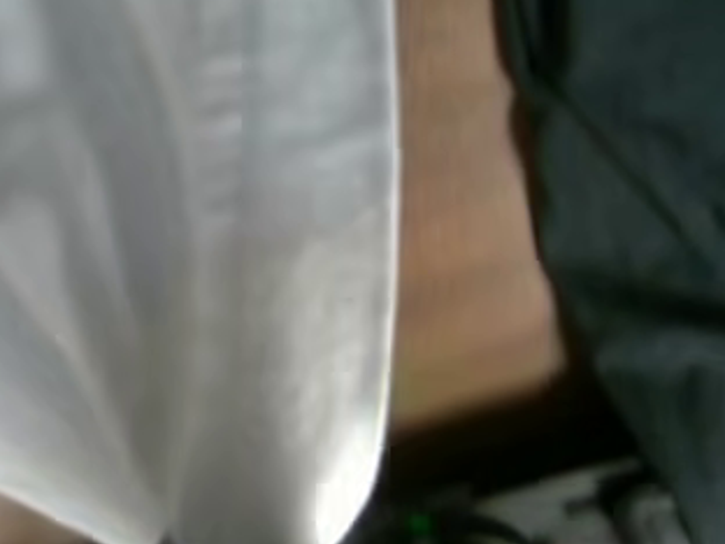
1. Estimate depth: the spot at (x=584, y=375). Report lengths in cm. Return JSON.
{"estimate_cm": 27.9}
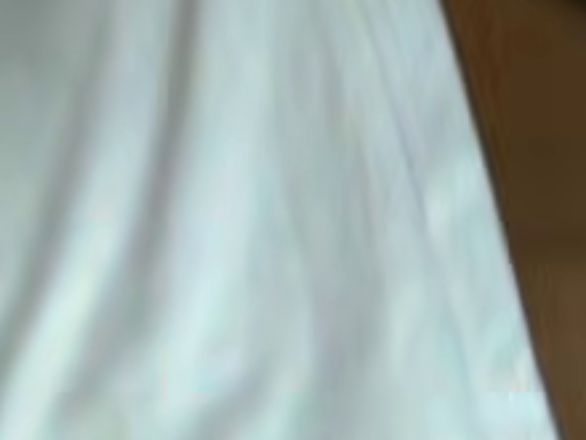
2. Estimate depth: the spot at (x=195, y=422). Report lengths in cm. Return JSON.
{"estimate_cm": 28.0}
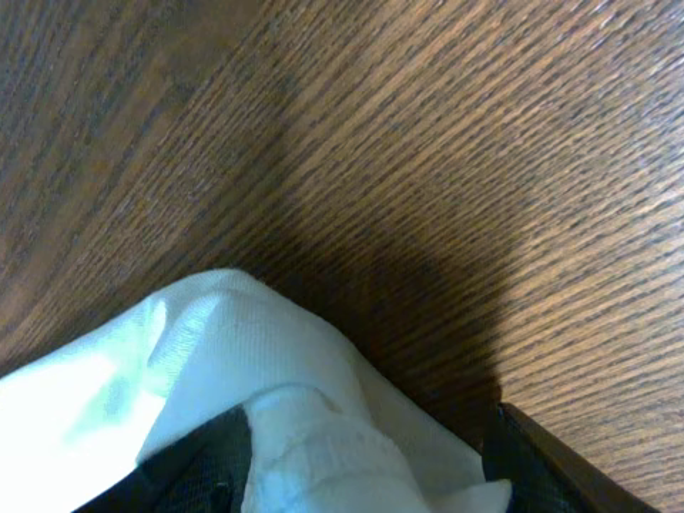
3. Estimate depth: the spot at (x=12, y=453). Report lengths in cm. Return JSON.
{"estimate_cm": 17.1}
